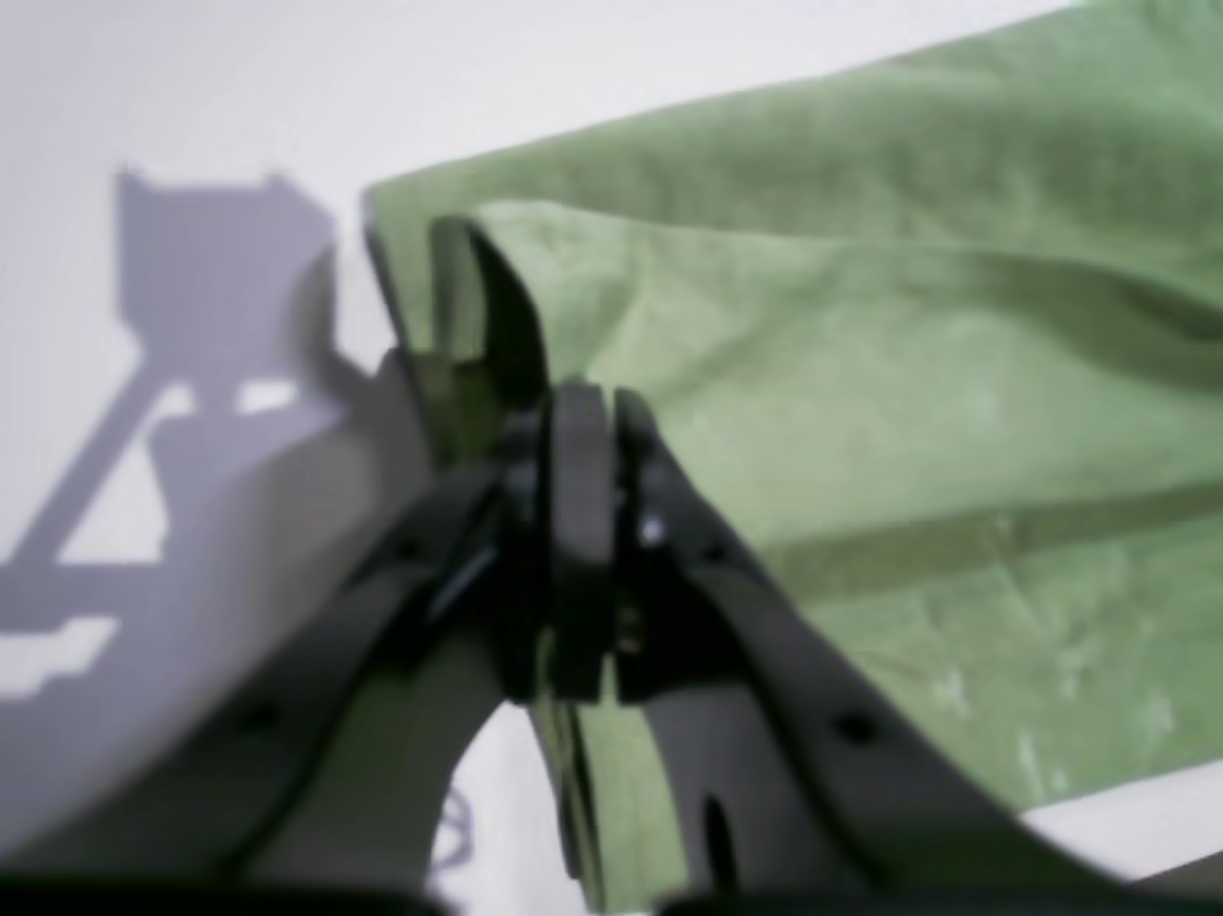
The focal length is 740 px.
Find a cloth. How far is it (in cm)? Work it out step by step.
Location: (992, 282)
Edge pixels: (886, 62), (1067, 798)
Span in the image = √((1067 − 886)² + (798 − 62)²) = 758 px
True span ≈ 17.8 cm
Depth = focal length × true span / span in the image = 740 × 17.8 / 758 = 17.4 cm
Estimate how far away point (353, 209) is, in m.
0.164
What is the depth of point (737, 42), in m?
0.163
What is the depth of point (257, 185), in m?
0.162
